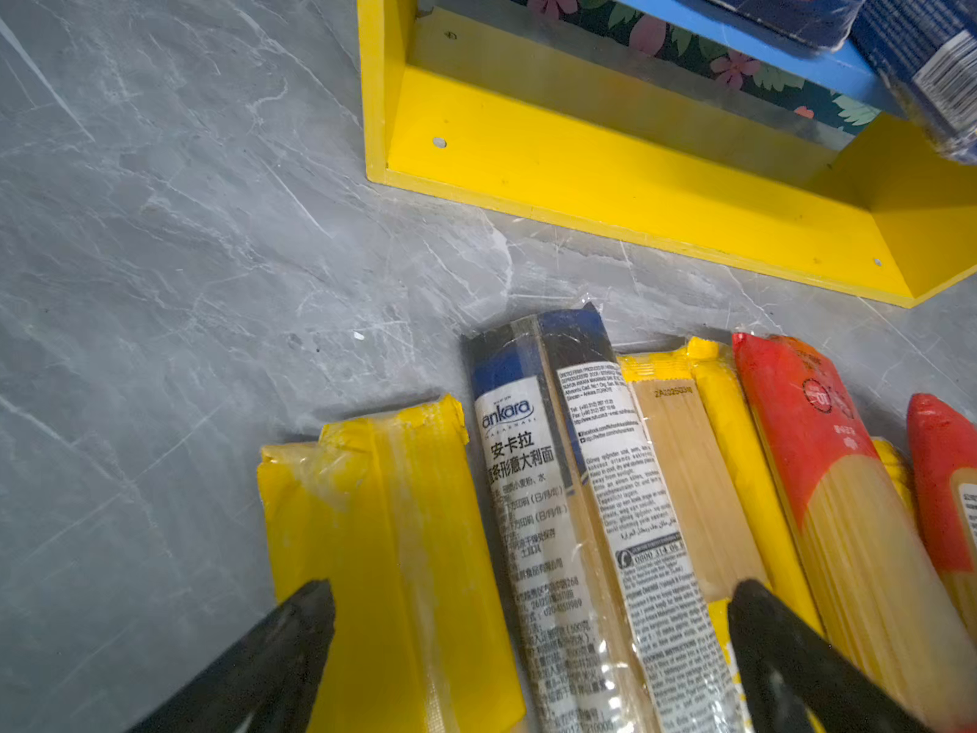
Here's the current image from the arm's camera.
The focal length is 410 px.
gripper pushed 100 millimeters where it points... still short of the yellow bag at 373,520? no
If the gripper moves 50 millimeters in the direction it points, is it still short of the white label at 695,696, or not? no
Is the white label at 695,696 to the gripper's left or to its right? right
What is the up/down distance the TCP must travel in the tool frame to align with the white label at 695,696 in mm? down 87 millimeters
